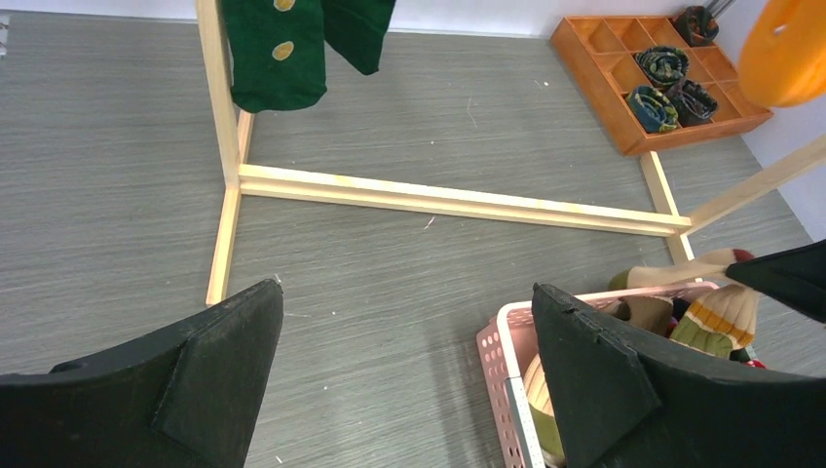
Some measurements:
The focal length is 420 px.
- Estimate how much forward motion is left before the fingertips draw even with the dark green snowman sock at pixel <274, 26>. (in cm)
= 21.7
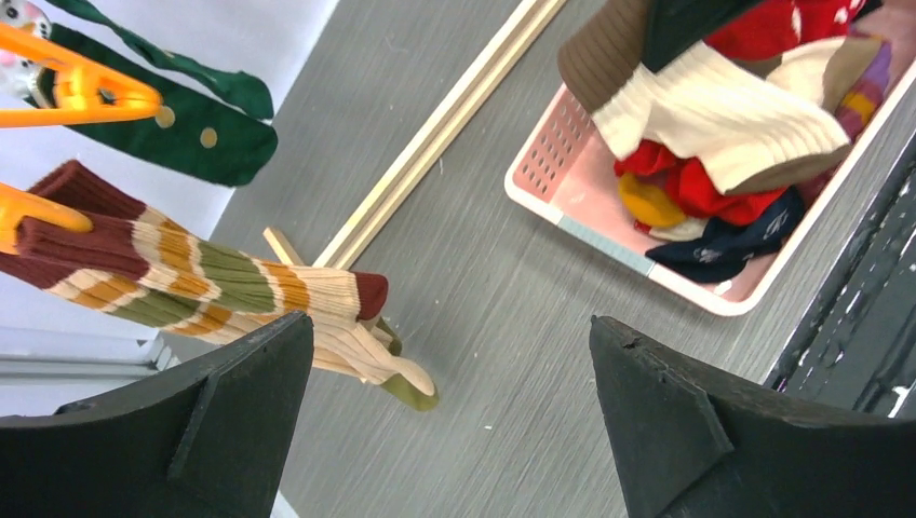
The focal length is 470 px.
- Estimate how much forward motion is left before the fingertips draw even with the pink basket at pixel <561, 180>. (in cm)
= 27.2
